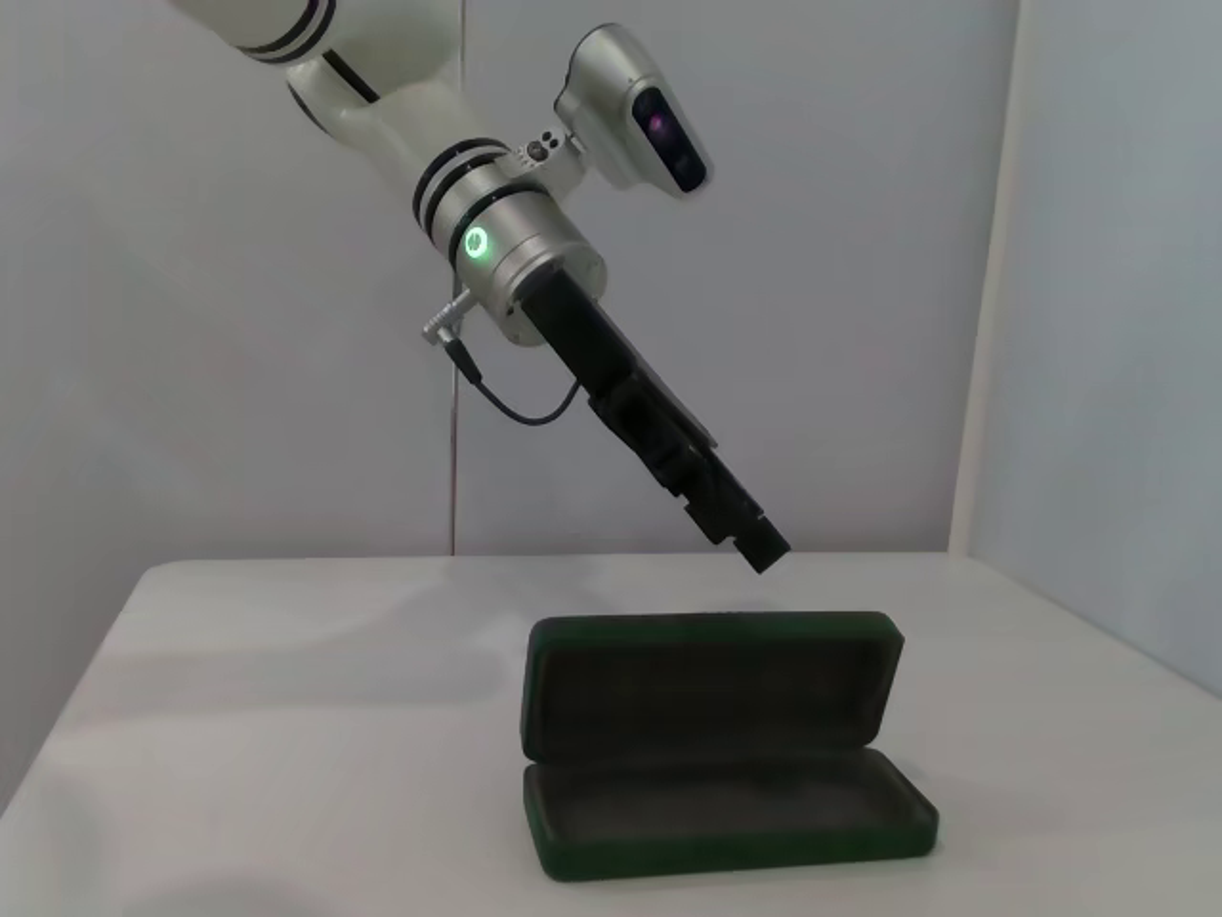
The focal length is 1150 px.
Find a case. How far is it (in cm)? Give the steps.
Position in the image: (694, 744)
Opposite edges: (718, 614), (734, 868)
Apparent size = √((734 − 718)² + (868 − 614)²) = 255 px
Real size ≈ 10.4 cm
Distance = focal length × real size / apparent size = 1150 × 10.4 / 255 = 46.9 cm
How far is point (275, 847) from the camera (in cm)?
44.3
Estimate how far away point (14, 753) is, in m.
0.772
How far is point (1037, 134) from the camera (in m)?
0.807
